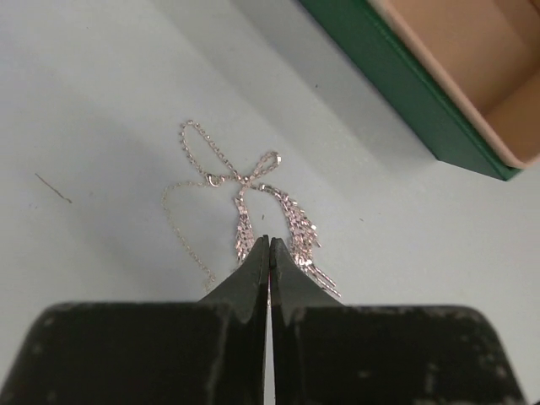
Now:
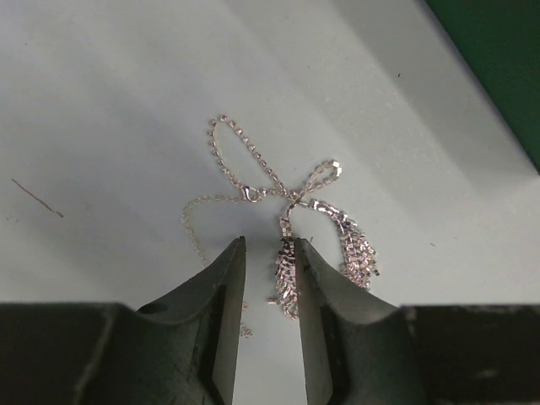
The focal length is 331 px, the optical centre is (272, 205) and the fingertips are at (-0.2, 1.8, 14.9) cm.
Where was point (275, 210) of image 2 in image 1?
[232, 192]
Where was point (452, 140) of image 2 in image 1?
[364, 133]
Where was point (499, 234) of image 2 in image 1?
[414, 209]
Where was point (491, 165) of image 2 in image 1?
[398, 153]
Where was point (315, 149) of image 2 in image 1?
[260, 144]
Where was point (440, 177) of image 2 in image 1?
[359, 163]
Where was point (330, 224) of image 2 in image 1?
[276, 203]
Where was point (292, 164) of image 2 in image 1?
[243, 155]
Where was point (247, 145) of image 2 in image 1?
[208, 142]
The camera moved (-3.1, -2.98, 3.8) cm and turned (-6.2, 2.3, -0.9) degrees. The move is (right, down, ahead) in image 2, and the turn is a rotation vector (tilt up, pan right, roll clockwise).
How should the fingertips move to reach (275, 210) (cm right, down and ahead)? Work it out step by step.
In image 1: (232, 192)
Lens distortion: small
Without the rotation = (232, 192) rotated by (6.2, -2.3, 0.9) degrees = (218, 155)
Disparity in x = 218 - 275 = -57 px
Pixels from centre = 218 - 272 = -54 px
Depth = (focal length * move right - pixels from centre * move ahead) / disparity = (331 * (-3.1) - (-54) * 3.8) / (-57) = (-1026.1 - (-205.2)) / (-57) = -820.9 / (-57) = 14.4 cm
Right of the camera = (x - centre x) * depth / focal length = (275 - 272) * 14.4 / 331 = 0.1 cm
Down from the camera = (y - centre y) * depth / focal length = (210 - 205) * 14.4 / 331 = 0.2 cm
From the fingertips = (right, down, depth) - fingertips = (0.1, 0.2, 14.4) - (-0.2, 1.8, 14.9) = (0.3, -1.6, -0.5) cm
Between the fingers? maybe
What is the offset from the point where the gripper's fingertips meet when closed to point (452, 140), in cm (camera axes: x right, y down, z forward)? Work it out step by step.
In image 1: (364, 133)
Lens distortion: small
Without the rotation = (364, 133) rotated by (6.2, -2.3, 0.9) degrees = (354, 97)
Disparity in x = 354 - 452 = -98 px
Pixels from centre = 354 - 272 = 82 px
Depth = (focal length * move right - pixels from centre * move ahead) / disparity = (331 * (-3.1) - 82 * 3.8) / (-98) = (-1026.1 - 311.6) / (-98) = -1337.7 / (-98) = 13.7 cm
Right of the camera = (x - centre x) * depth / focal length = (452 - 272) * 13.7 / 331 = 7.5 cm
Down from the camera = (y - centre y) * depth / focal length = (140 - 205) * 13.7 / 331 = -2.7 cm
From the fingertips = (right, down, depth) - fingertips = (7.5, -2.7, 13.7) - (-0.2, 1.8, 14.9) = (7.7, -4.5, -1.2) cm
Between the fingers? no
